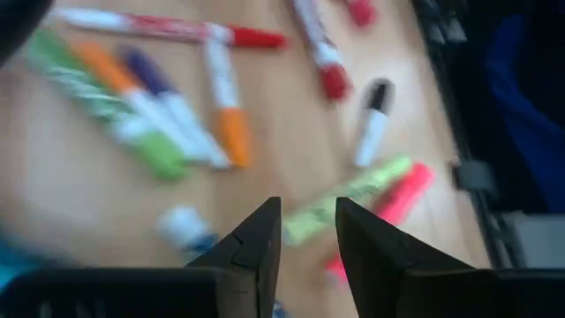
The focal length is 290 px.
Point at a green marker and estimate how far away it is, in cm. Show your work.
Location: (49, 56)
Endpoints: (31, 37), (180, 177)
Size in the image = sqrt((180 - 31)**2 + (177 - 37)**2) = 204 px
True size ~ 9.6 cm
Distance = focal length * true size / size in the image = 290 * 9.6 / 204 = 13.6 cm
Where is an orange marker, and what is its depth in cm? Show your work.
Location: (116, 76)
Endpoints: (80, 43), (205, 158)
Size in the image = sqrt((205 - 80)**2 + (158 - 43)**2) = 170 px
True size ~ 8.9 cm
Distance = focal length * true size / size in the image = 290 * 8.9 / 170 = 15.2 cm
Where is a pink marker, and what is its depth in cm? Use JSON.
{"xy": [173, 29], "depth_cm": 17.6}
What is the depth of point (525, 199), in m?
0.28
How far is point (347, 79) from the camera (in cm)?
21.5
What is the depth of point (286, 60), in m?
0.22
